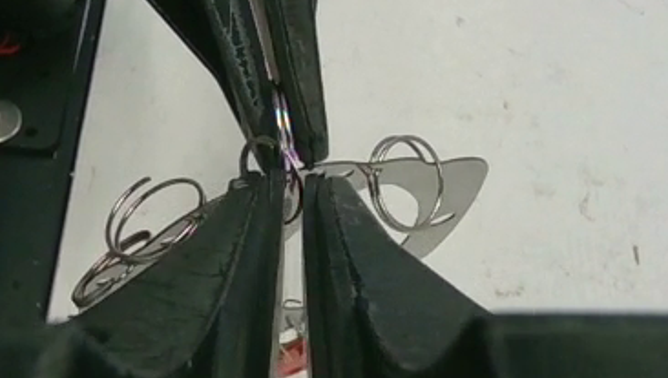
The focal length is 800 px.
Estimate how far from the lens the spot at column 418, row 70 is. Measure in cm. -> around 53.0 centimeters
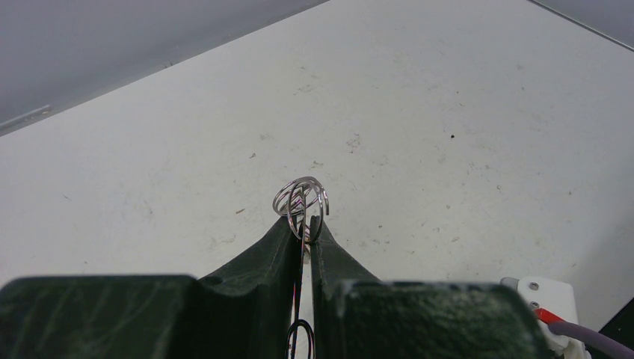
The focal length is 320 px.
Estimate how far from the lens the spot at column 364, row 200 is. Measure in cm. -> around 43.4 centimeters
